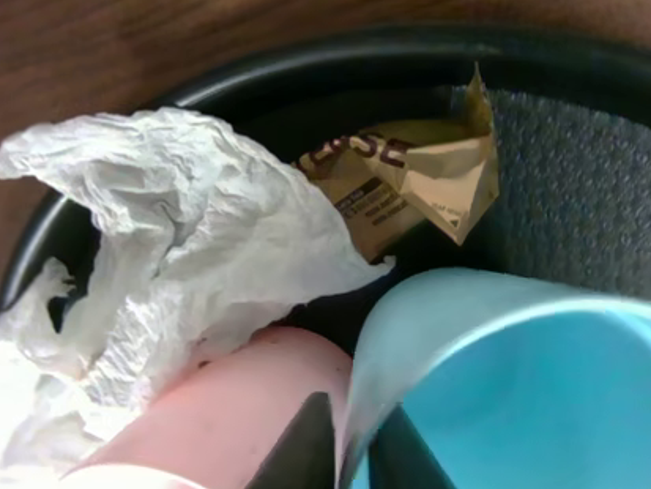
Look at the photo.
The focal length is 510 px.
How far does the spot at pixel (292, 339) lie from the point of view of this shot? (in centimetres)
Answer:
16.7 centimetres
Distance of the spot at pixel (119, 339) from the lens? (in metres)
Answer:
0.165 metres
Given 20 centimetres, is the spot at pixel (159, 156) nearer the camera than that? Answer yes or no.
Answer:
Yes
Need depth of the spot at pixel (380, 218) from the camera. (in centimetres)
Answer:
13.5 centimetres
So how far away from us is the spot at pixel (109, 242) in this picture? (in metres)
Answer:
0.177 metres
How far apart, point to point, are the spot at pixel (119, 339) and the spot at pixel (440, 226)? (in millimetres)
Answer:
108 millimetres
